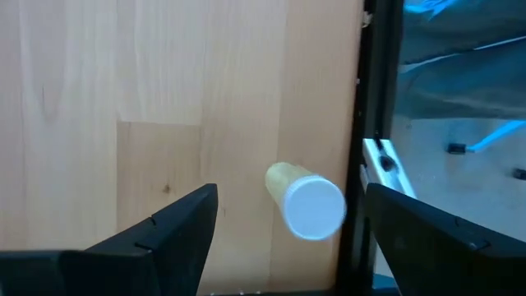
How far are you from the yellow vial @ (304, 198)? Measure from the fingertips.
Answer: 6 millimeters.
